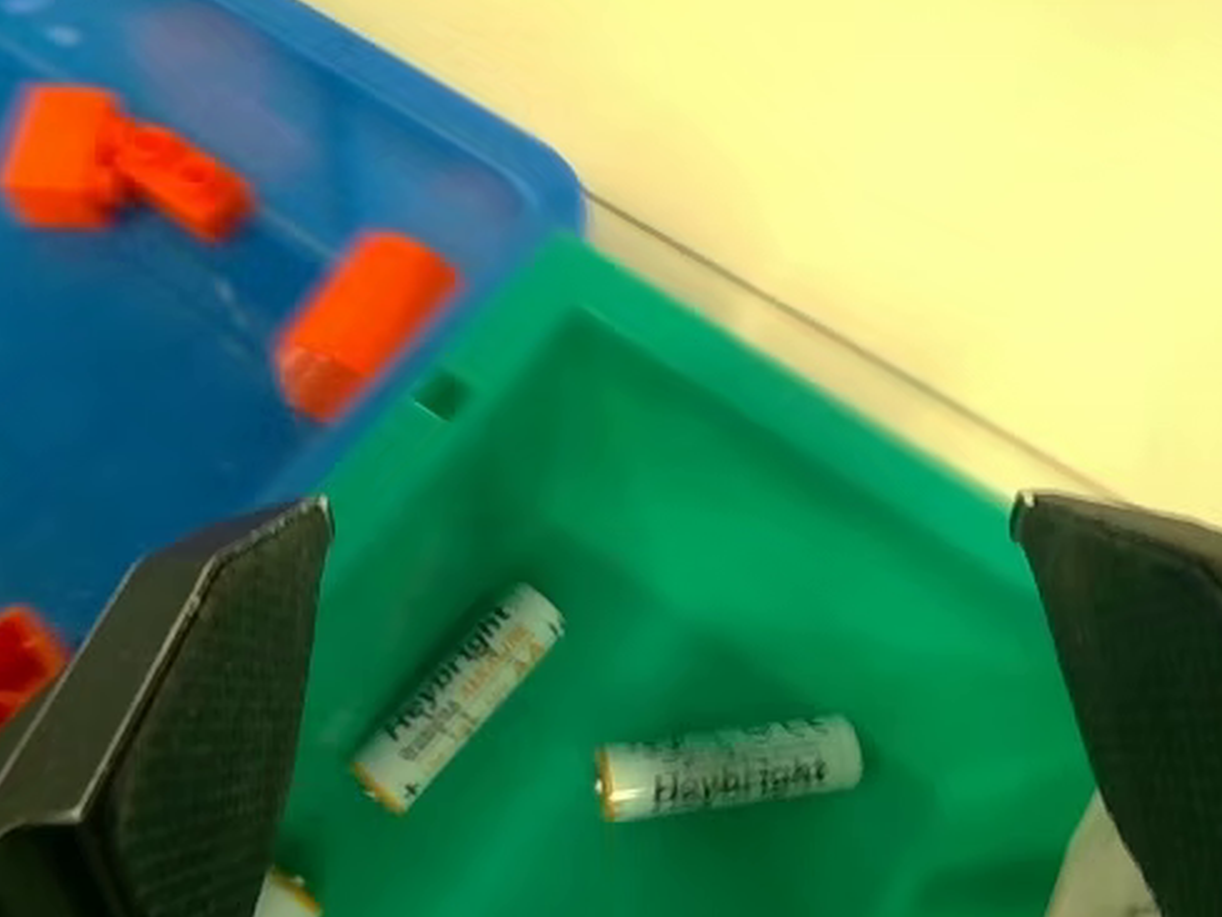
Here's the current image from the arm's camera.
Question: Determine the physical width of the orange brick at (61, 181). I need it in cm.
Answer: 2.6

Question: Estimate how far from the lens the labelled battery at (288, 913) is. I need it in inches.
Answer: 6.9

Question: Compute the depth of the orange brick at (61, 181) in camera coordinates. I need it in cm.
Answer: 23.4

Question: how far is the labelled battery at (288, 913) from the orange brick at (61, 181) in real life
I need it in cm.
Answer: 17.3

